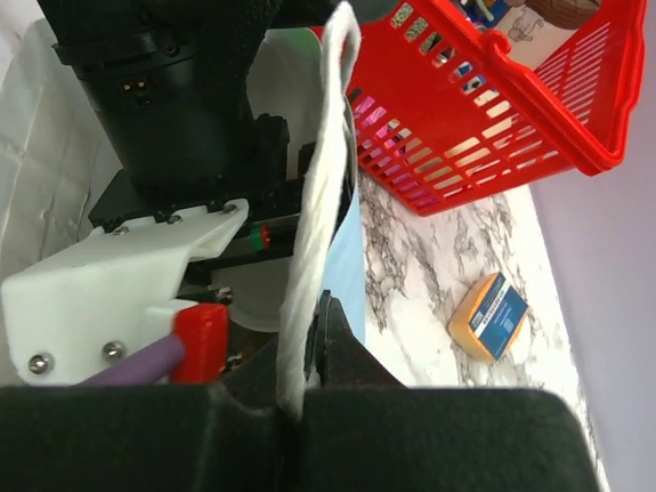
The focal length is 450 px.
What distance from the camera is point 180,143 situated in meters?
0.163

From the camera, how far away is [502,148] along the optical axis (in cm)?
40.7

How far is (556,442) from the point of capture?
31 millimetres

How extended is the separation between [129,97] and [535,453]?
161mm

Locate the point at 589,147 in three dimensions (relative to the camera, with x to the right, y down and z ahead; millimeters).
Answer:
(208, -78, 350)

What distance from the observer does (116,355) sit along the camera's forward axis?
0.378 feet

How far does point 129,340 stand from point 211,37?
0.090m

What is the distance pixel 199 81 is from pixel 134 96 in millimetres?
23

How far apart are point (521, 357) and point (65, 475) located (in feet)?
2.074

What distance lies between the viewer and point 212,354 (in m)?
0.105

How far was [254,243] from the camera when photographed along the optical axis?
0.533ft

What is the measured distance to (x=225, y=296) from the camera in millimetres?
132

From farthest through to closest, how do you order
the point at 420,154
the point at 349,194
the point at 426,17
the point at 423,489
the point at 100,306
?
the point at 420,154 → the point at 426,17 → the point at 349,194 → the point at 100,306 → the point at 423,489

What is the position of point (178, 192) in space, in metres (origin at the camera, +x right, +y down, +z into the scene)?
(-0.057, -0.021, 0.173)

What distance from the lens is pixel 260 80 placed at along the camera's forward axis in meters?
0.241

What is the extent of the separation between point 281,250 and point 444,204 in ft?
1.265

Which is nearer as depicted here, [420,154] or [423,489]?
[423,489]

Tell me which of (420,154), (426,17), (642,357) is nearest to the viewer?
(426,17)

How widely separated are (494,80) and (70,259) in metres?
0.324

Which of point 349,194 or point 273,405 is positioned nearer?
point 273,405

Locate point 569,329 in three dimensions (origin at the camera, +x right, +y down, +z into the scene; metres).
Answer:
(0.357, 0.123, 0.647)

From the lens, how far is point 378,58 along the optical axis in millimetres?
394

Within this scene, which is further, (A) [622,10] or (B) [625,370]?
(B) [625,370]
